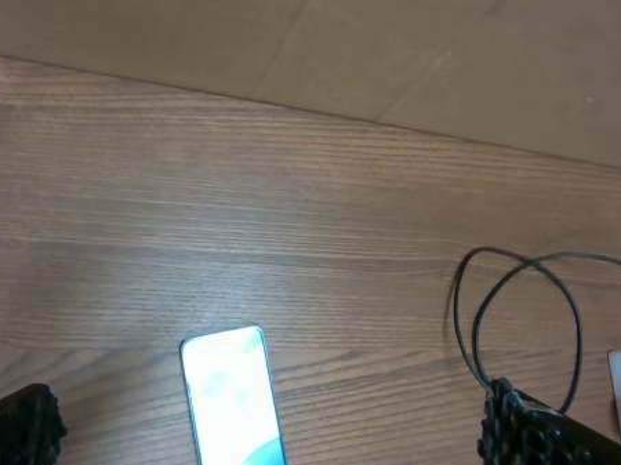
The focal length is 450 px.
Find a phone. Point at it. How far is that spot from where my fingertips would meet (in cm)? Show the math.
Where the fingertips would meet: at (271, 407), depth ≈ 9.5 cm
Phone: at (242, 457), depth ≈ 38.9 cm
Forward = object depth - fingertip depth = 38.9 - 9.5 = 29.4 cm
Right of the fingertips ≈ -2.8 cm
Down from the fingertips ≈ 14.7 cm
Straight-line distance = √(forward² + right² + down²) = √(29.4² + (-2.8)² + 14.7²) = 33.0 cm
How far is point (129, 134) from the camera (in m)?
0.422
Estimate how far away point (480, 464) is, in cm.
47.5
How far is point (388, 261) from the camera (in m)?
0.487
